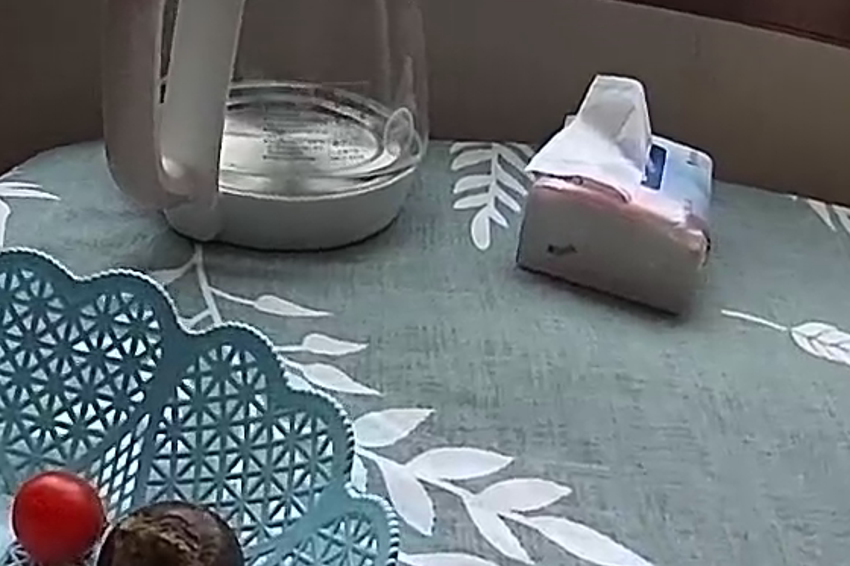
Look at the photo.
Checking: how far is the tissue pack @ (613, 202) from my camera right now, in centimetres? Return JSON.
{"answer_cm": 42.9}
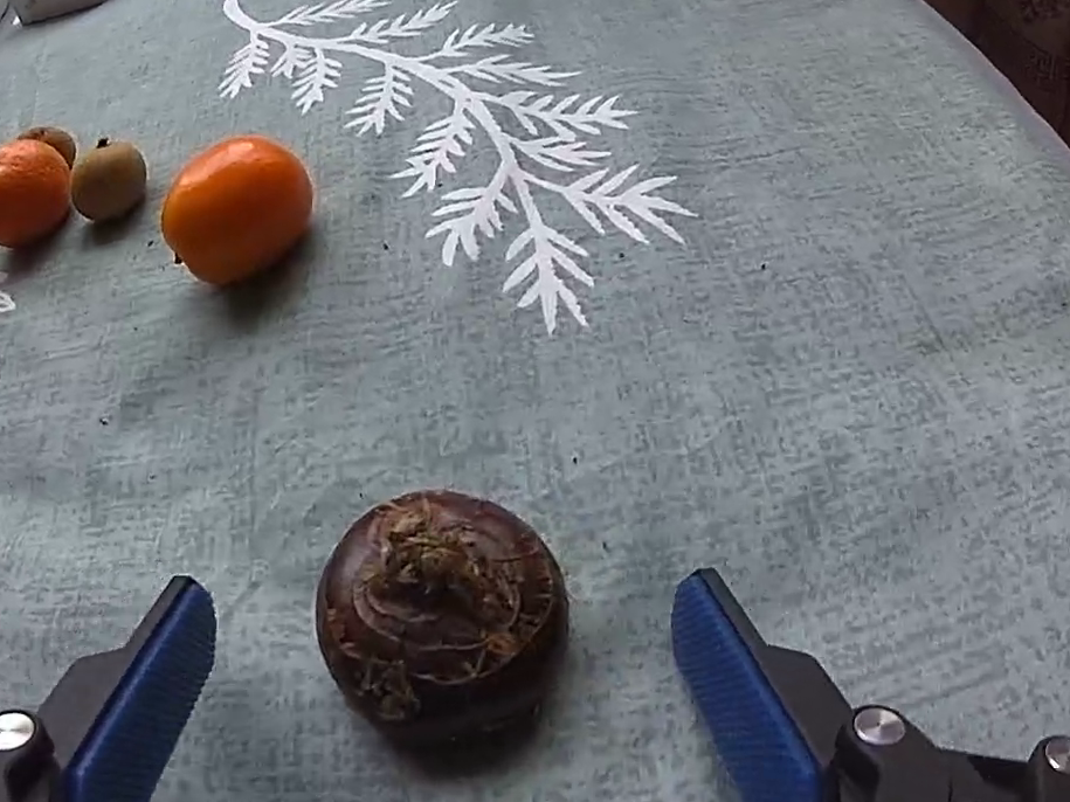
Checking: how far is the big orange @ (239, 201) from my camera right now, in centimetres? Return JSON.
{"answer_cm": 17.2}
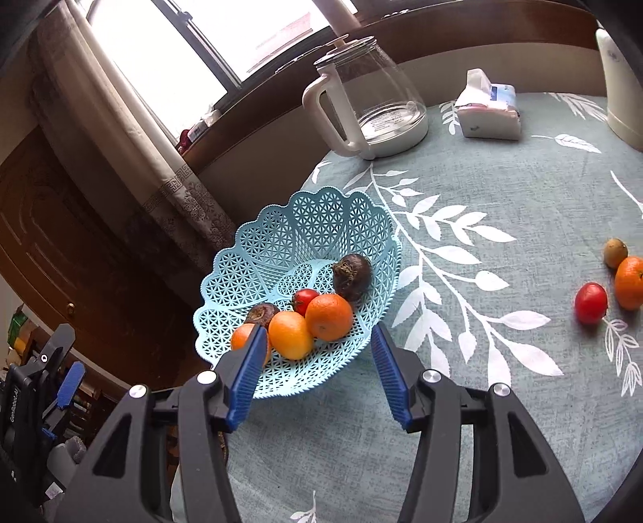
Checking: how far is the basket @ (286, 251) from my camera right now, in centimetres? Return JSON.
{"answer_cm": 29.7}
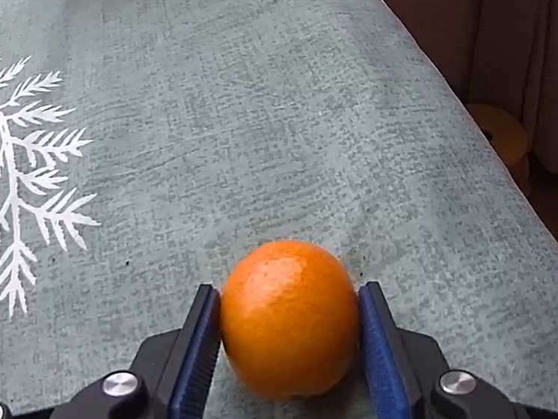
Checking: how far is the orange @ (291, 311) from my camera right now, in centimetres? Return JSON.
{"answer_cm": 10.1}
